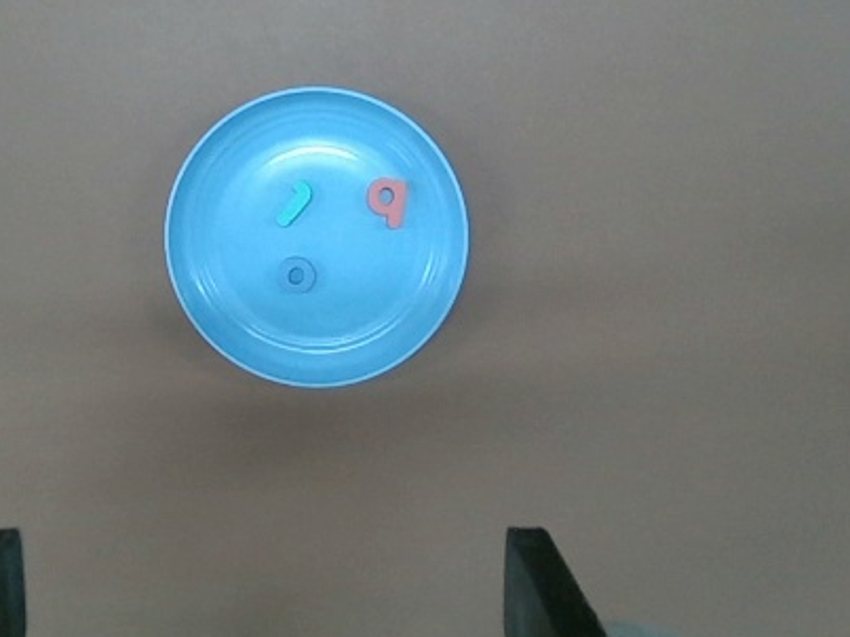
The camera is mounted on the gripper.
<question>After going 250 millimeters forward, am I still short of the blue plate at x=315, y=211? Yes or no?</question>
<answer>yes</answer>
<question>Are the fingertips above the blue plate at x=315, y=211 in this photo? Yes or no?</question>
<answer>no</answer>
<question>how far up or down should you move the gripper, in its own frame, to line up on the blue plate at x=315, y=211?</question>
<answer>up: 45 millimeters</answer>
